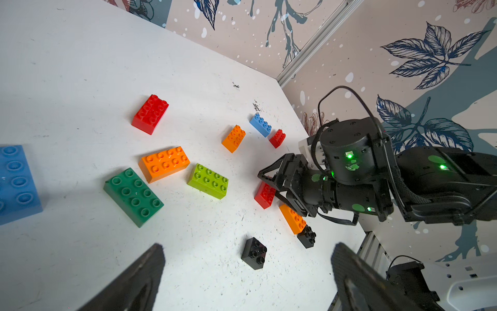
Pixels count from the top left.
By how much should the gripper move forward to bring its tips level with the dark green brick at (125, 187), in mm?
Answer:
107 mm.
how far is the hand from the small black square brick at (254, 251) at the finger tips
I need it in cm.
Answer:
20.3 cm.
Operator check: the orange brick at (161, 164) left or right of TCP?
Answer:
Left.
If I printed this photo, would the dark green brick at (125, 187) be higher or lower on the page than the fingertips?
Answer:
Higher.
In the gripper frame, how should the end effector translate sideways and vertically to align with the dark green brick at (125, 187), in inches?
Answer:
5.8 in left and 1.7 in down.
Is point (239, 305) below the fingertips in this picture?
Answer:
Yes.
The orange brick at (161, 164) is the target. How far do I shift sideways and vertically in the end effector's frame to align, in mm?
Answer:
124 mm left and 41 mm down.
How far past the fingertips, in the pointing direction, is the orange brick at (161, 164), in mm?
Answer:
155 mm.
